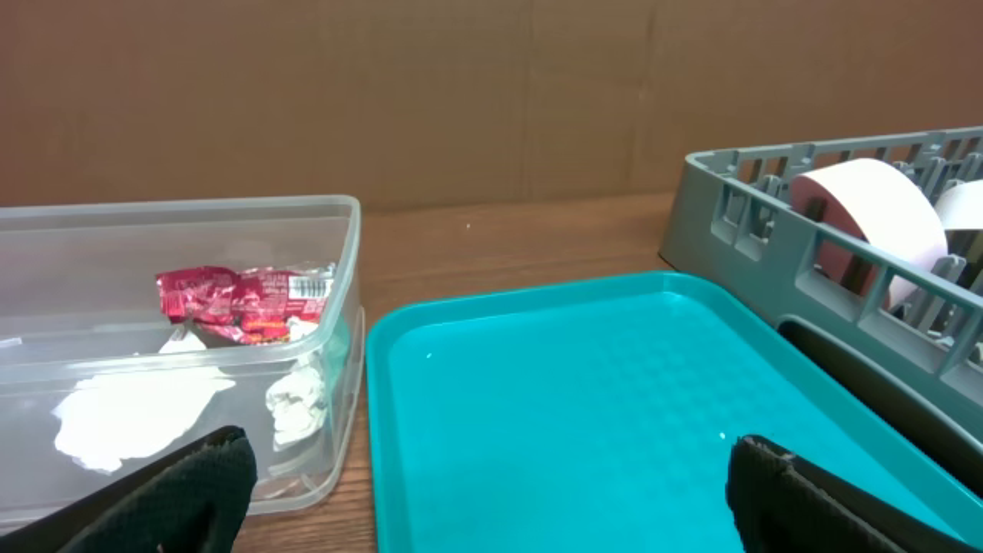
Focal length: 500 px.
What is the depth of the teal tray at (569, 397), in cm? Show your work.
True span ≈ 30.8 cm
Edges: (371, 415), (867, 409)
Span in the image = √((867 - 371)² + (415 - 409)²) = 496 px
Distance = focal length · true span / span in the image = 500 · 30.8 / 496 = 31.0 cm
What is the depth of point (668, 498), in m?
0.270
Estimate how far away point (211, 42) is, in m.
0.492
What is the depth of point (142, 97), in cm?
50.6
